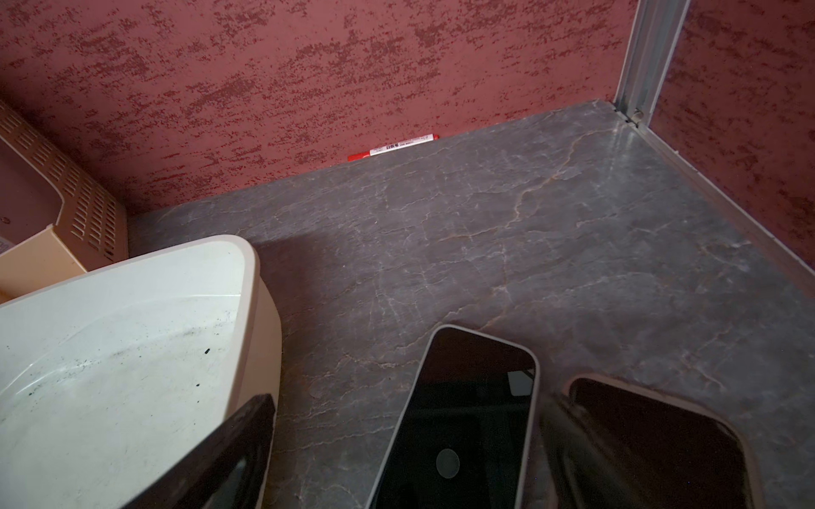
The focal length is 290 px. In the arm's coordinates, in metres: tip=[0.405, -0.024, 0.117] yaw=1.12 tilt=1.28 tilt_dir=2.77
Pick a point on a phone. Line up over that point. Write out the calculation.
Phone: at (456, 454)
Where the gripper would land: (450, 477)
Offset right in the picture: about 0.005 m
Offset up in the picture: about 0.010 m
Picture right, in the arm's axes = (cos(yaw), sin(yaw)) = (cos(1.12), sin(1.12)) = (0.436, 0.900)
Picture up, in the arm's axes = (-sin(yaw), cos(yaw)) = (-0.900, 0.436)
Move = offset right * picture right + offset up * picture up = 0.005 * (0.436, 0.900) + 0.010 * (-0.900, 0.436) = (-0.007, 0.009) m
Target = tip + move = (0.405, -0.024) + (-0.007, 0.009) = (0.398, -0.015) m
Distance to move = sqrt((-0.007)^2 + 0.009^2) = 0.011 m
Lined up to begin with (within 0.02 m)? 0.011 < 0.02, so yes
